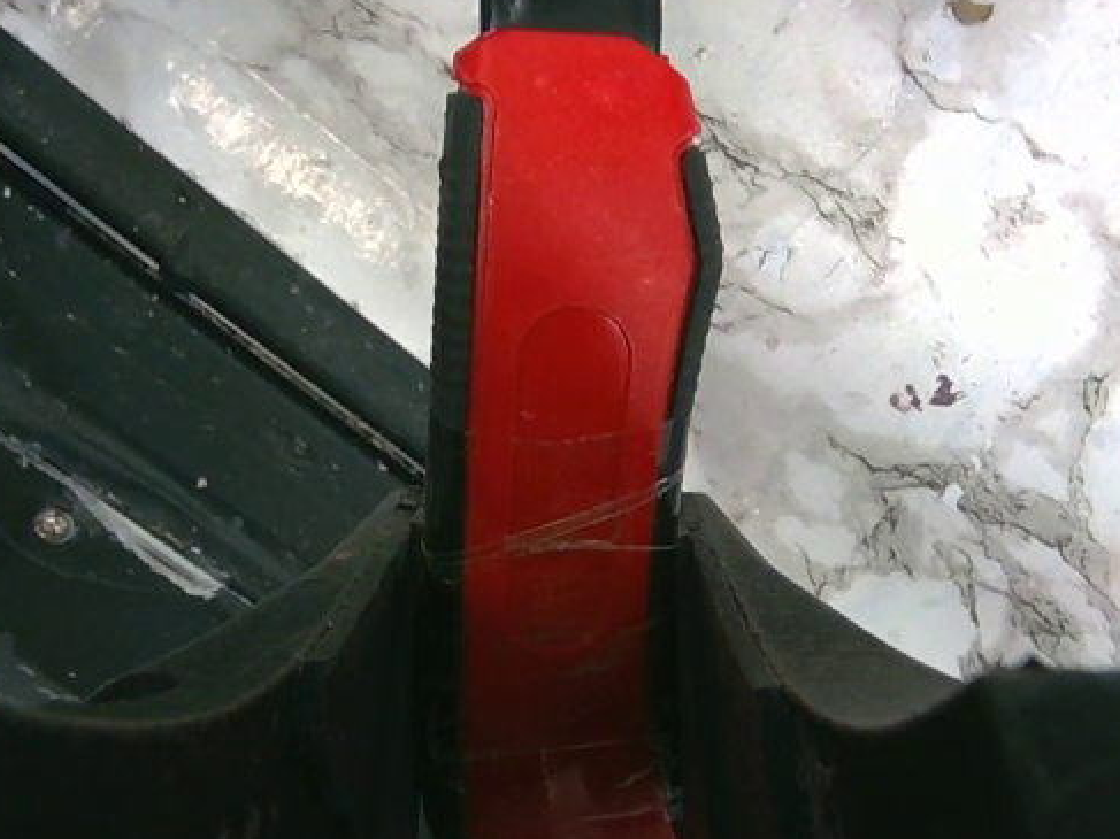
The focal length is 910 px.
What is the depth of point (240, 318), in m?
0.25
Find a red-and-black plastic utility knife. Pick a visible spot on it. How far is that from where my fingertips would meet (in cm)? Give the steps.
Where the fingertips would meet: at (565, 515), depth ~ 14.9 cm
Red-and-black plastic utility knife: at (580, 247), depth ~ 10.5 cm
Forward = object depth - fingertip depth = 10.5 - 14.9 = -4.4 cm
Right of the fingertips ~ 0.4 cm
Down from the fingertips ~ -3.7 cm
Total distance = sqrt(forward**2 + right**2 + down**2) = sqrt((-4.4)**2 + 0.4**2 + (-3.7)**2) = 5.8 cm
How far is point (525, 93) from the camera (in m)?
0.10
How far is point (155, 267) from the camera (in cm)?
24.8
